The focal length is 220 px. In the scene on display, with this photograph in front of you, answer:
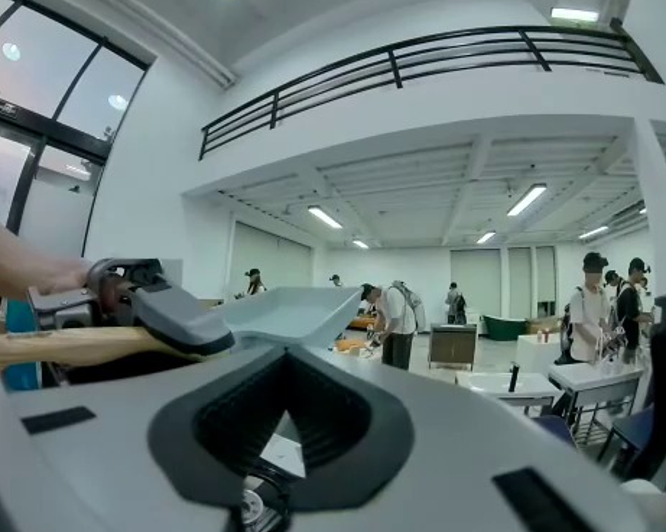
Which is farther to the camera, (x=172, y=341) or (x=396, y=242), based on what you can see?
(x=396, y=242)

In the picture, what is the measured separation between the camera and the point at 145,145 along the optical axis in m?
2.073

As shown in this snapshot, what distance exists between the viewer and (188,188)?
2648 mm

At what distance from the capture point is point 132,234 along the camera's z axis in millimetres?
2108

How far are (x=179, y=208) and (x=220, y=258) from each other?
1139mm

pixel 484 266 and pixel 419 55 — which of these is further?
pixel 484 266

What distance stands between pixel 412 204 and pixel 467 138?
1857mm

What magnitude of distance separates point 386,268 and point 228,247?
4.153m

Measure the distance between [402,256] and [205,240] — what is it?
191.61 inches

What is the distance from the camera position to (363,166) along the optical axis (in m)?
2.603

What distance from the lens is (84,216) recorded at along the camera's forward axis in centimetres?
161.5

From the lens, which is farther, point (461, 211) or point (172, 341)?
point (461, 211)

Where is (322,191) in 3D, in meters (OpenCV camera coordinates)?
(-0.123, -1.058, 3.002)

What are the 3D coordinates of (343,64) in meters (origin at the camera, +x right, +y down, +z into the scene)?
(0.233, -2.331, 1.974)

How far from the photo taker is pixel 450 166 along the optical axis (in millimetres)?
2495

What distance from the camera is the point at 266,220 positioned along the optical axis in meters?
4.570

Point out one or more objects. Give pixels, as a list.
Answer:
- pan (288, 311)

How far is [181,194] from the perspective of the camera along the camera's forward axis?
272.5 centimetres
